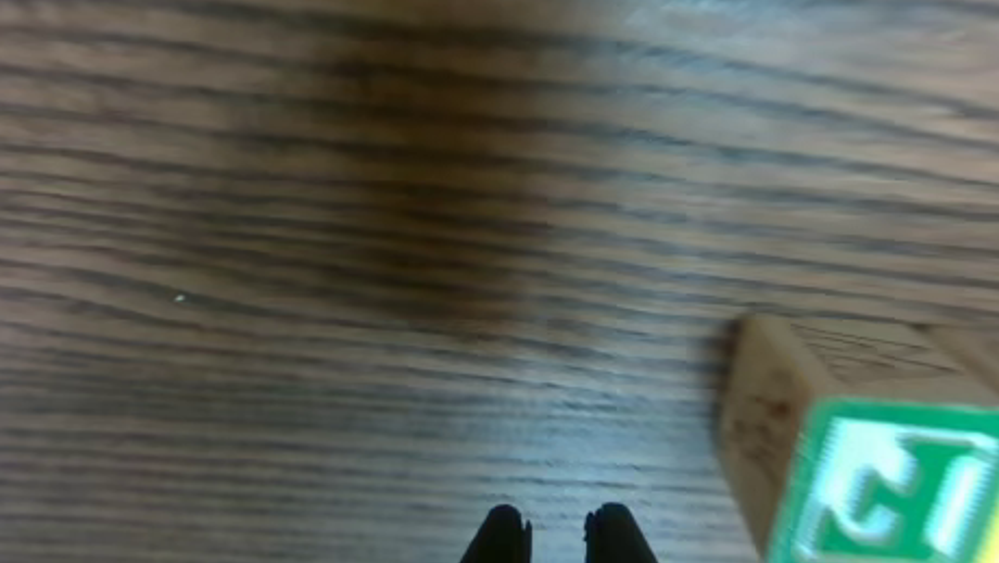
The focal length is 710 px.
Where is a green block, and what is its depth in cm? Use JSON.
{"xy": [898, 477], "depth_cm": 9.2}
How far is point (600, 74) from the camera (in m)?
0.10
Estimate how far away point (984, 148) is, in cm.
10.8
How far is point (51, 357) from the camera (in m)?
0.12
